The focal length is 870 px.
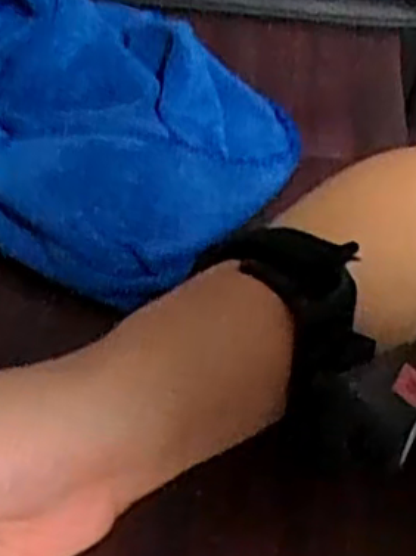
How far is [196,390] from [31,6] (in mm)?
319

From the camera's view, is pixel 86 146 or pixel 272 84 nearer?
pixel 86 146

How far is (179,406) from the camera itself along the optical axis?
24.9 centimetres

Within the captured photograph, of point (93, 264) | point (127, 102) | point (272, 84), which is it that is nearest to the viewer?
point (93, 264)

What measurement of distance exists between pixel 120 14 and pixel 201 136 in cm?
11.0

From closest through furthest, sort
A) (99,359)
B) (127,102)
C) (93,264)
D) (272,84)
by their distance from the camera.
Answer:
(99,359), (93,264), (127,102), (272,84)

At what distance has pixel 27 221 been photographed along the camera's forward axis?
42.4 cm

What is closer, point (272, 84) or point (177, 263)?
point (177, 263)

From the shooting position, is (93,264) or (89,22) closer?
(93,264)

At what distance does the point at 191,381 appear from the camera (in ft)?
0.83

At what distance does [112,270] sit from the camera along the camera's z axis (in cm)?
42.4

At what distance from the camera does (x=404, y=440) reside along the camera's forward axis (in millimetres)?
297

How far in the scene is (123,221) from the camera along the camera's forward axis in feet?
1.42

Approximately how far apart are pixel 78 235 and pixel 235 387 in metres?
0.18

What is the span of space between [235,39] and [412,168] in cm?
25.7

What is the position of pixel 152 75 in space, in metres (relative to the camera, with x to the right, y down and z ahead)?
(-0.033, -0.115, 0.515)

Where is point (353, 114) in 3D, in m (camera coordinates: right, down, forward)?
(0.105, -0.118, 0.667)

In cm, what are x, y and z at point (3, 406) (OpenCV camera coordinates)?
(-5.4, 3.4, 22.4)

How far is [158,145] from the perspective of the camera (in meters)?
0.47

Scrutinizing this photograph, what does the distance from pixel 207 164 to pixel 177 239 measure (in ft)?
0.20

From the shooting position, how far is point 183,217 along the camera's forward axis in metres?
0.45

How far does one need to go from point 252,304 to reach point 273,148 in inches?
9.38

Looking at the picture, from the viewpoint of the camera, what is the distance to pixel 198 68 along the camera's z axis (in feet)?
1.70
